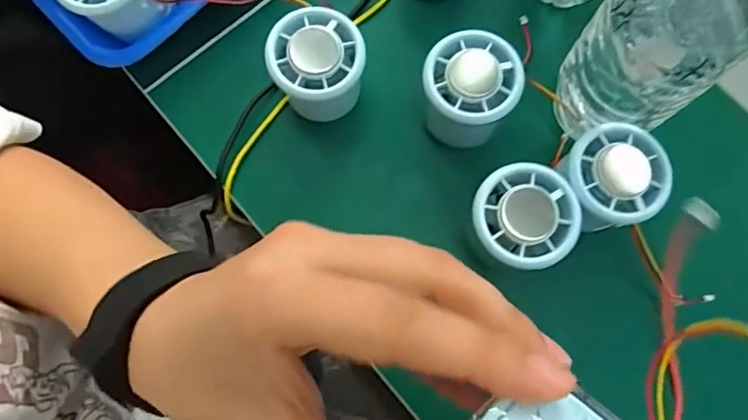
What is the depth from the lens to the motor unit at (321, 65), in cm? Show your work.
Edge pixels: (315, 6), (315, 122)
Real size parallel to the image plane: about 7.2 cm
Size in pixels = 122 - 6 = 116 px
Focal length: about 530 px
Depth = focal length * real size / size in pixels = 530 * 7.2 / 116 = 32.9 cm
